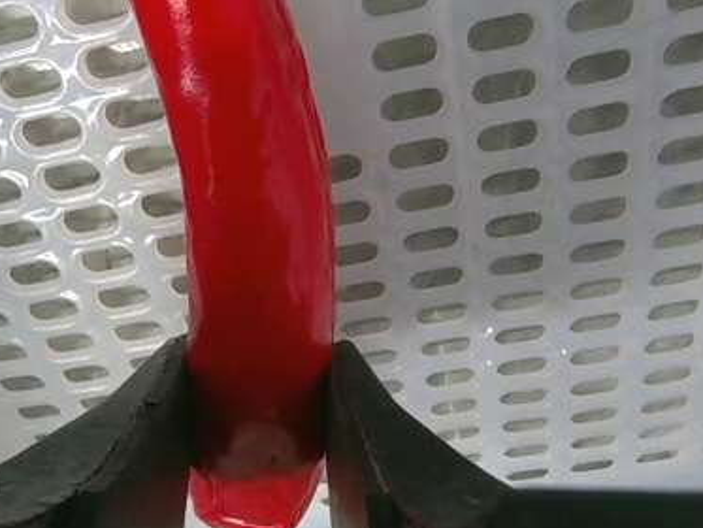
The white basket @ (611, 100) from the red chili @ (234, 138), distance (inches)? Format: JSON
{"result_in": 2.8}

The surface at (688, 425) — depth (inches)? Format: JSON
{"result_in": 7.2}

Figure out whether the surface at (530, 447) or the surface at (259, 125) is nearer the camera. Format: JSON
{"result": "surface at (259, 125)"}

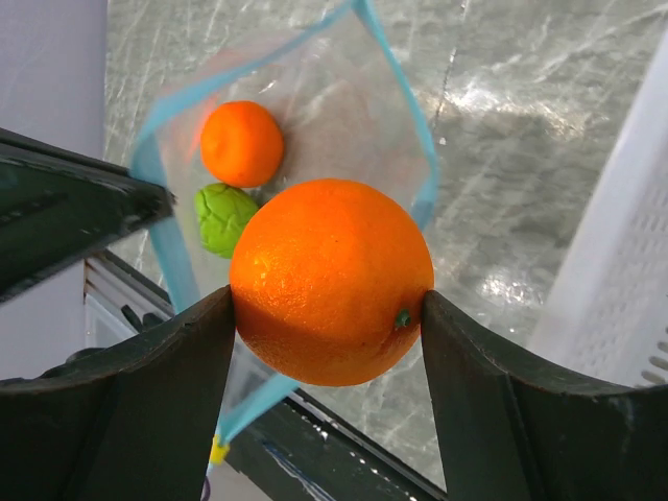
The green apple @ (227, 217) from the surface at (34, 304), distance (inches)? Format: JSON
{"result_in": 18.6}

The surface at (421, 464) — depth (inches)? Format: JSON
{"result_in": 12.9}

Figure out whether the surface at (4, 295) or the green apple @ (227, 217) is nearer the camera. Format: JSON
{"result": "surface at (4, 295)"}

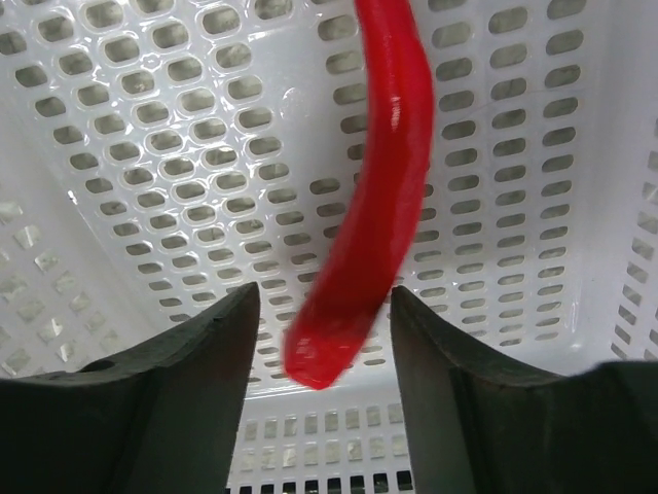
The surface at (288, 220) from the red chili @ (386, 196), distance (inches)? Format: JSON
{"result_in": 1.7}

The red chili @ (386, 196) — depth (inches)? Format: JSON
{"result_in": 4.9}

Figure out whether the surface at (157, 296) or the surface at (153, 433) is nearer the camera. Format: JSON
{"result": "surface at (153, 433)"}

